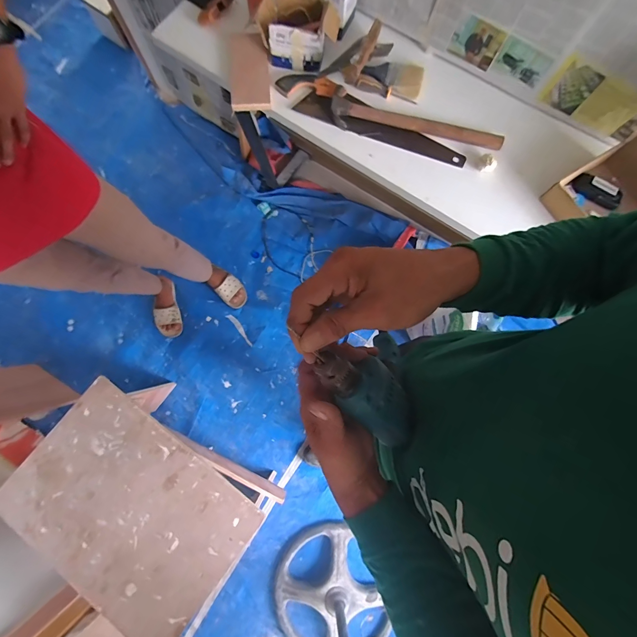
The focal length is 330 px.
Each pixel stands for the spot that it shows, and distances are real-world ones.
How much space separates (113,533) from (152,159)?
1609 millimetres

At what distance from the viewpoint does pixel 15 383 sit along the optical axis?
1319 millimetres

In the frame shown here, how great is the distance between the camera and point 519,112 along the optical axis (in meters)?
0.859

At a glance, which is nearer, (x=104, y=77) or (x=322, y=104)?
(x=322, y=104)

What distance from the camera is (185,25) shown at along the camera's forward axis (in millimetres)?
842

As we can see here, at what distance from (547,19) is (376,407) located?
0.931 metres

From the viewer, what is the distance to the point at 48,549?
34.26 inches

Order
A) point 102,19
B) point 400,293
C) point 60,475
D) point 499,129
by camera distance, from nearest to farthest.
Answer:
point 400,293 < point 499,129 < point 60,475 < point 102,19

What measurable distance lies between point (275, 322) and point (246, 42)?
975 millimetres

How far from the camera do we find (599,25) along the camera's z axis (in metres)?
0.677

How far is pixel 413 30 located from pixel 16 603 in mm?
2085

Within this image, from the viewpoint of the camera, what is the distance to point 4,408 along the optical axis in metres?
1.212

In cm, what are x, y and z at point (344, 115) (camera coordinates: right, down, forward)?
(6.4, -49.9, 81.8)

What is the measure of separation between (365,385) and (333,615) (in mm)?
1357

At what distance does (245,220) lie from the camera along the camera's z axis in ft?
5.230

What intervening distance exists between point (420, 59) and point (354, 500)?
109.4cm

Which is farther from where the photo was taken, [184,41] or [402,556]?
[184,41]

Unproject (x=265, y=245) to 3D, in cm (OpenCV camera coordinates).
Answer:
(-25.1, -34.8, 158.6)

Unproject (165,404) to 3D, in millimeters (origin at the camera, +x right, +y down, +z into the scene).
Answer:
(-702, 393, 1523)

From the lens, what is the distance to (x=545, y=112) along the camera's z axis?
84.2cm

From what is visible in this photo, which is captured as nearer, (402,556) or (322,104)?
(402,556)

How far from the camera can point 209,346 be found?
1.498 meters

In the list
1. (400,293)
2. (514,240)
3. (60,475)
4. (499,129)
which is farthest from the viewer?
(60,475)
